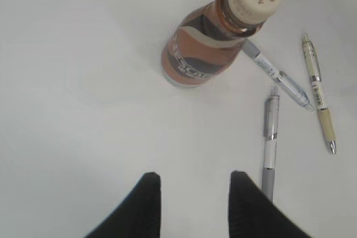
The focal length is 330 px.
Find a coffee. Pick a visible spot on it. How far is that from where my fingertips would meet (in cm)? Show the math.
Where the fingertips would meet: at (195, 196), depth: about 12.0 cm
Coffee: at (209, 47), depth: about 25.6 cm
Forward = object depth - fingertip depth = 25.6 - 12.0 = 13.6 cm
Right of the fingertips: about 1.4 cm
Down from the fingertips: about -8.0 cm
Total distance = sqrt(forward^2 + right^2 + down^2) = sqrt(13.6^2 + 1.4^2 + (-8.0)^2) = 15.8 cm
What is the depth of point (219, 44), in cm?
25.0
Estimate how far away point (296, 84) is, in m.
0.40
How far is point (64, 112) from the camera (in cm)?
31.3
